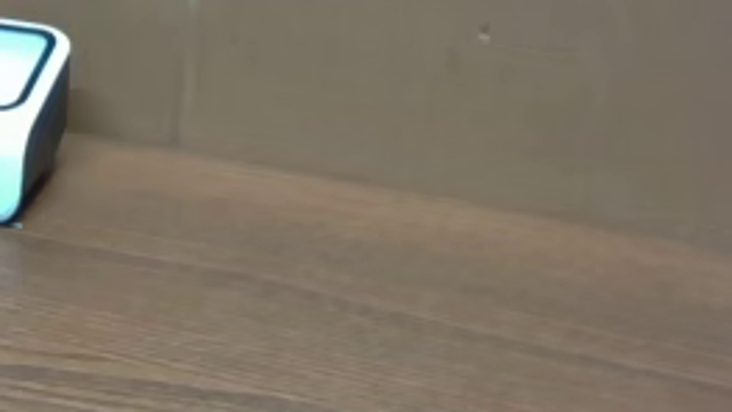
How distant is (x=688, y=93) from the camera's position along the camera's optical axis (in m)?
0.599

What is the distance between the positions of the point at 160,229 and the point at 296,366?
5.67 inches

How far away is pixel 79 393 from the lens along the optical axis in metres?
0.382

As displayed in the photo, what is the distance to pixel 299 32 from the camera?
0.600m

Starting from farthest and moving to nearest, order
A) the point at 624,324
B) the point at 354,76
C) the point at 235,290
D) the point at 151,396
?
the point at 354,76 → the point at 624,324 → the point at 235,290 → the point at 151,396

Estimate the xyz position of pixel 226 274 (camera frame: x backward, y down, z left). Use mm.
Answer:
(-496, 38, 77)

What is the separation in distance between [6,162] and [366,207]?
0.237 m

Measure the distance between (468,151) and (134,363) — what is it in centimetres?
29.7

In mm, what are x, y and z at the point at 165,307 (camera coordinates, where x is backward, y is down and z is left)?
(-456, 52, 103)

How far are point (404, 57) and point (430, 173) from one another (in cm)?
8.4

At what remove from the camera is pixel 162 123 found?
63.5cm

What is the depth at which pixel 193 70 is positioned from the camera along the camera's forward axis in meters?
0.616

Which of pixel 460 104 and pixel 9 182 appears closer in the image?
pixel 9 182

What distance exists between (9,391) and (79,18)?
1.046 ft

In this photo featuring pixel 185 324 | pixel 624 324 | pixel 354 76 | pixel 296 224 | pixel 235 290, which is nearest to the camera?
pixel 185 324

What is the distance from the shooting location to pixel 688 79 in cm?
59.5

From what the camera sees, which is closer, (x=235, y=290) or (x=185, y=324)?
(x=185, y=324)

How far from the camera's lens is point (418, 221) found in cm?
59.8

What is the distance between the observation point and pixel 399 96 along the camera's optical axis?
613 millimetres

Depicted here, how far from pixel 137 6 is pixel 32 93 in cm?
12.7

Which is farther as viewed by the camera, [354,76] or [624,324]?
[354,76]

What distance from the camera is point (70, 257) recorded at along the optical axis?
1.576ft

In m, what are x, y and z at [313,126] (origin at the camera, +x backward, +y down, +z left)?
(-0.626, -0.055, 0.038)
